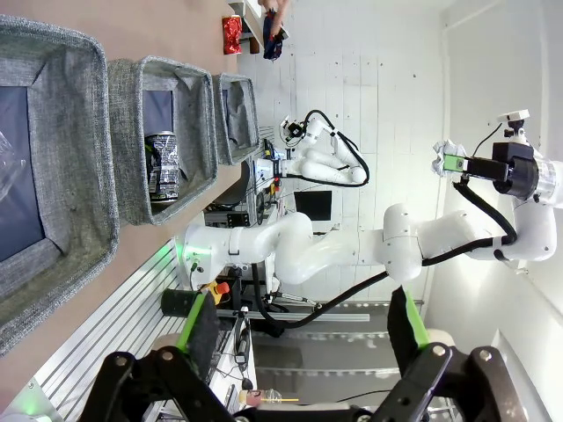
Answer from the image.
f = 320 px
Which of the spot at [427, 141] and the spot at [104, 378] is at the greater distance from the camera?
the spot at [427, 141]
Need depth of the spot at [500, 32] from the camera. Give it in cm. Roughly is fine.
189 centimetres
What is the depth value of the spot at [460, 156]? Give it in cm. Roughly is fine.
44 centimetres
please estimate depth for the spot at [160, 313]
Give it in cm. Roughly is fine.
80 centimetres
